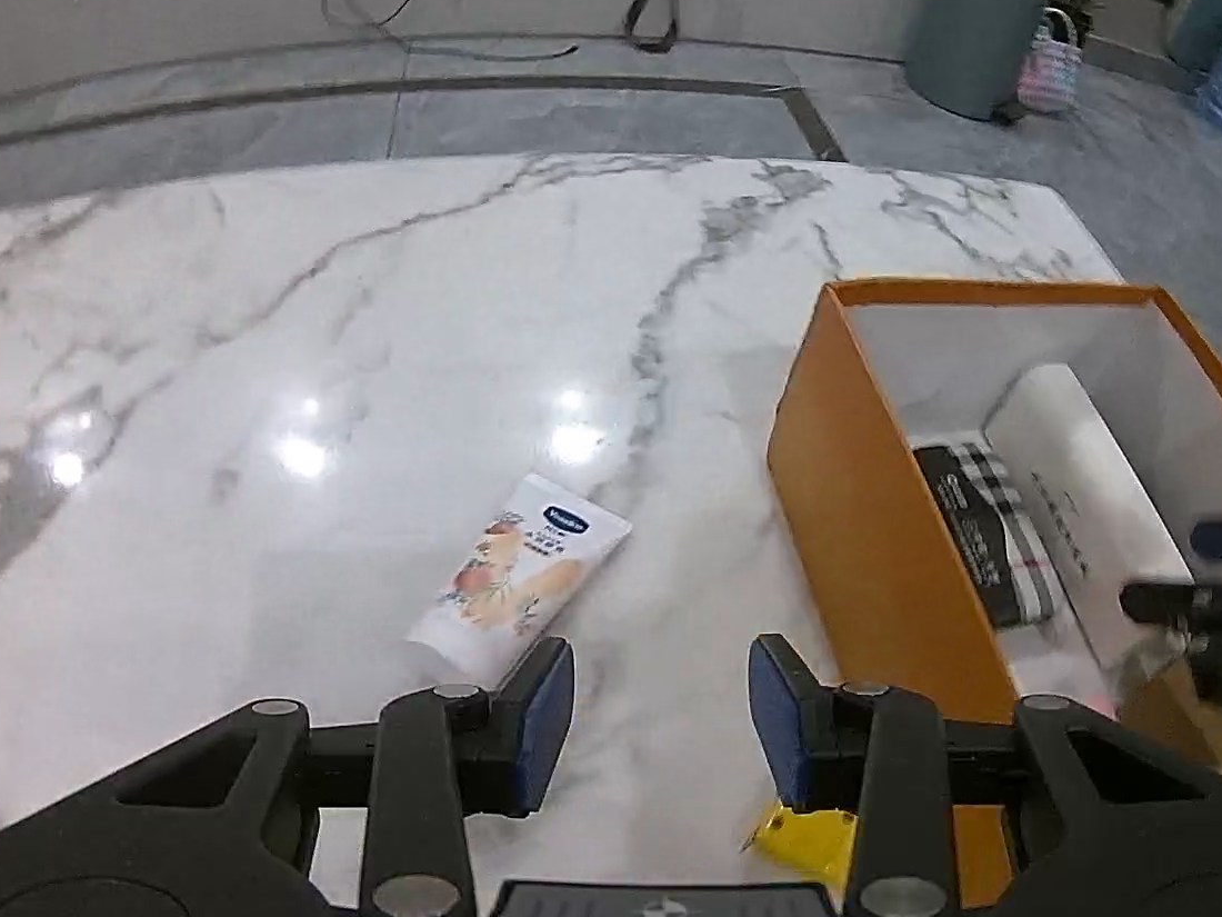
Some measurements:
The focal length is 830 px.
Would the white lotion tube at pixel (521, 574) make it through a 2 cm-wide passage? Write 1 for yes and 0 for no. 0
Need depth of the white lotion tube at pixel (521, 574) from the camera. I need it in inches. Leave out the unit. 13.6
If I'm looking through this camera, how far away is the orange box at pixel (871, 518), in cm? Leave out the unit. 31.5
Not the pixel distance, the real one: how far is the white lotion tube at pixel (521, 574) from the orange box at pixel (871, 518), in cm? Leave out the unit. 14.6
